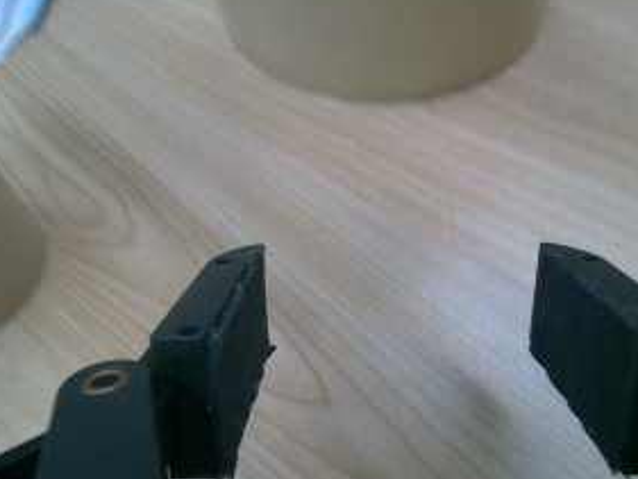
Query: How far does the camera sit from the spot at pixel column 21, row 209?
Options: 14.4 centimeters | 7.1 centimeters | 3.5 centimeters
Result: 14.4 centimeters
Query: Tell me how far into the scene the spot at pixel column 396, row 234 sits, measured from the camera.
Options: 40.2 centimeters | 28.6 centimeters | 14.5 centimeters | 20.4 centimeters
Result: 14.5 centimeters
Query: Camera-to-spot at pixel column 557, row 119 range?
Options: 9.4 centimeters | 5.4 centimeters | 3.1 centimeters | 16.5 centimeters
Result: 16.5 centimeters
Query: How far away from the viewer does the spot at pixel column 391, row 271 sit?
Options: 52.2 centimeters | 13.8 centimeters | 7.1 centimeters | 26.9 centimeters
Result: 13.8 centimeters
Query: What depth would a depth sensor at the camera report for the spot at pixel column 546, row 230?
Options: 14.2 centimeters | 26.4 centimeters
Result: 14.2 centimeters
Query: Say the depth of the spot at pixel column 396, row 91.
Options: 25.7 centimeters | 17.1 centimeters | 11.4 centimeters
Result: 17.1 centimeters
